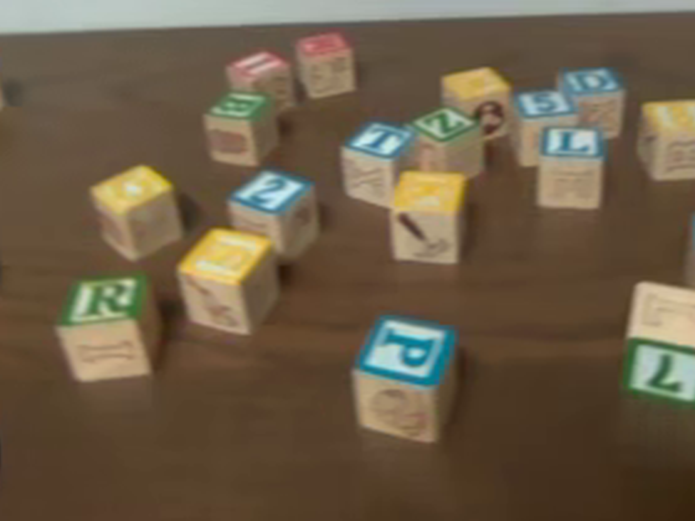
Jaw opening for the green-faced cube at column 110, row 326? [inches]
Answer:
Approximately 1.5 inches.
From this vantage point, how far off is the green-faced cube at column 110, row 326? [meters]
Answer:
It's 0.312 meters away.
